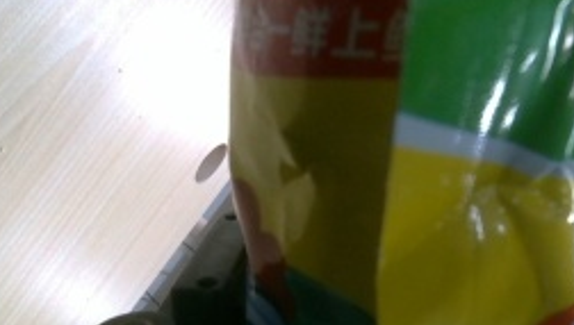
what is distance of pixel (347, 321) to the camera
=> Around 6.1 centimetres.
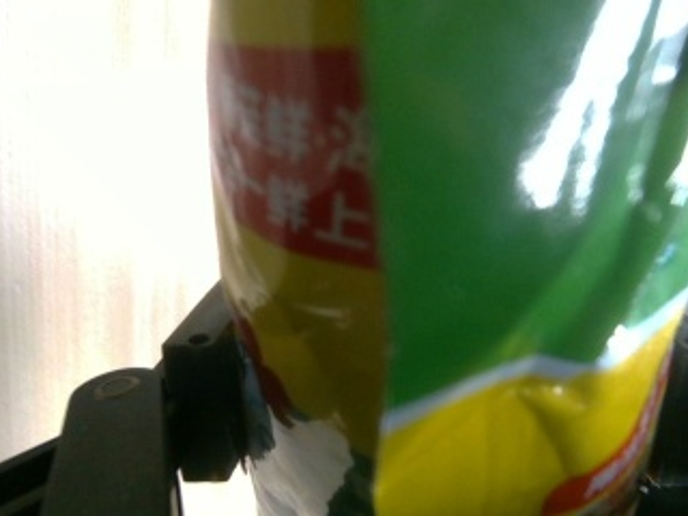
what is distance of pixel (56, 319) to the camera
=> Around 16.4 centimetres.
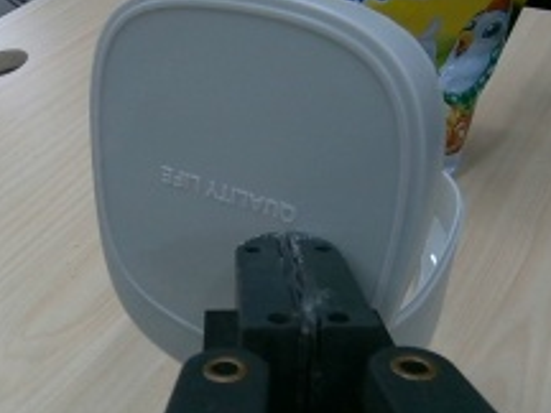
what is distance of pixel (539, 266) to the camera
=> Around 27.5 centimetres.
